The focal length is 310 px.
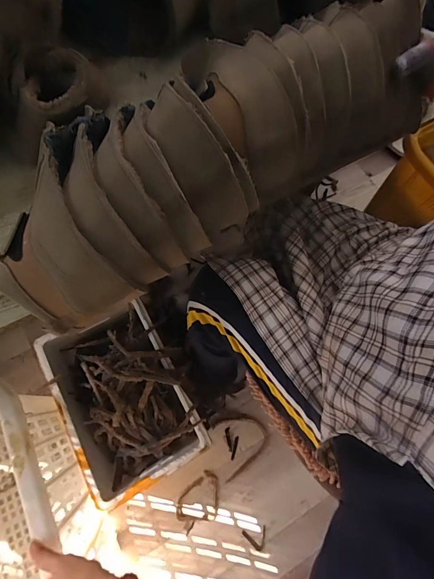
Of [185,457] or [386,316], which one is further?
[185,457]

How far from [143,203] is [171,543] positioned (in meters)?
0.865

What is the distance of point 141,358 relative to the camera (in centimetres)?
71.6

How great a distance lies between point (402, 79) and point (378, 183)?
0.826 meters

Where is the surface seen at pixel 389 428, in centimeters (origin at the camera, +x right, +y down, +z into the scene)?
(11.7, 9.4, 21.9)

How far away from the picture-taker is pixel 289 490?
2.792 ft

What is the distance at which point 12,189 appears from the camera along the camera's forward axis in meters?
0.443

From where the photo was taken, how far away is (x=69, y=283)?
29.8 cm

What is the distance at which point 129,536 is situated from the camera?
31.12 inches

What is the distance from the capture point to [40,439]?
0.582 m

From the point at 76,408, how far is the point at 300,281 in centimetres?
61.1

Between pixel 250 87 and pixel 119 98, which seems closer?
pixel 250 87

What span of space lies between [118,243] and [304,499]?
0.869 meters

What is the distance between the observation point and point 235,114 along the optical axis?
326 mm

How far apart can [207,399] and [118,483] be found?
0.937ft

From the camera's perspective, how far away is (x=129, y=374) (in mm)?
701

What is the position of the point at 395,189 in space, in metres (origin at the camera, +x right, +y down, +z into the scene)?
(0.487, -0.276, 0.858)

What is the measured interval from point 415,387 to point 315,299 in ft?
0.818

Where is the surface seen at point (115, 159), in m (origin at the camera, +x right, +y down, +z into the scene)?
(-0.093, -0.121, 0.283)

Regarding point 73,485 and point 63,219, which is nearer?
point 63,219

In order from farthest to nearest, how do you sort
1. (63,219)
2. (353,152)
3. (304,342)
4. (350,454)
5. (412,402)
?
(353,152) → (304,342) → (63,219) → (350,454) → (412,402)

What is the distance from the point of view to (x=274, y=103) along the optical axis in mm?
329

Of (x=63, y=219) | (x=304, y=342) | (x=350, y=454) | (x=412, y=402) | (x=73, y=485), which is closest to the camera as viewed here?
(x=412, y=402)
